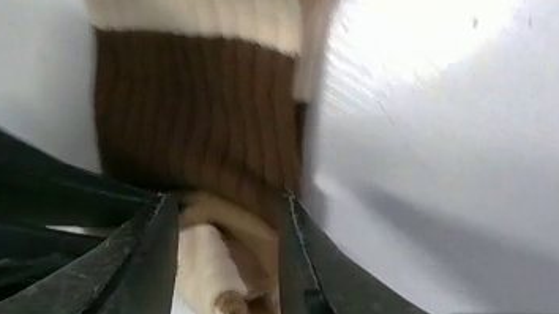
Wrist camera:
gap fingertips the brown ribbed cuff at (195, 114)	4.3 cm
